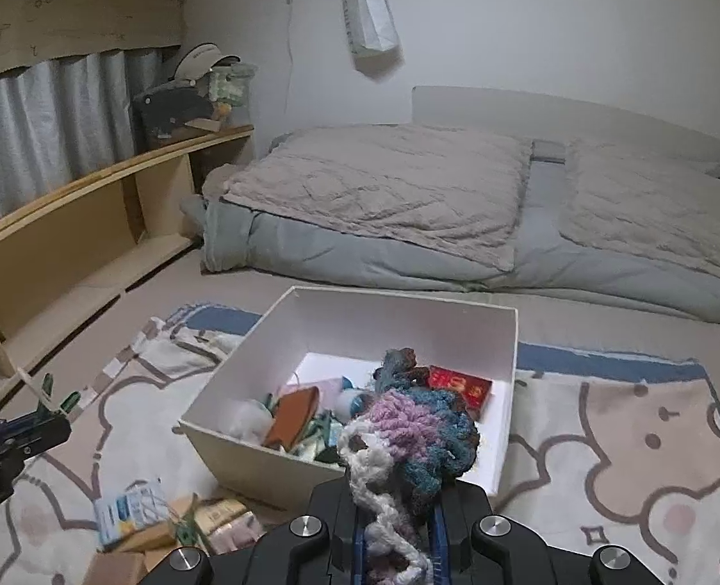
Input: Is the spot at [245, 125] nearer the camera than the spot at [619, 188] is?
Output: No.
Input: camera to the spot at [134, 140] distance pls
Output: 113.2 centimetres.
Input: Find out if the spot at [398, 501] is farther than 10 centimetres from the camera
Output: No.
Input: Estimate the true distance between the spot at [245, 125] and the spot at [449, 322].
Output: 110.0 centimetres.
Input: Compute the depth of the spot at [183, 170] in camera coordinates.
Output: 103.3 centimetres.
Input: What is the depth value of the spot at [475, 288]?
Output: 78.9 centimetres.
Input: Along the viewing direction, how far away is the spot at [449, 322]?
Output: 49.0 centimetres.
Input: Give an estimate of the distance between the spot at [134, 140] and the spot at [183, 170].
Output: 33.4 centimetres.
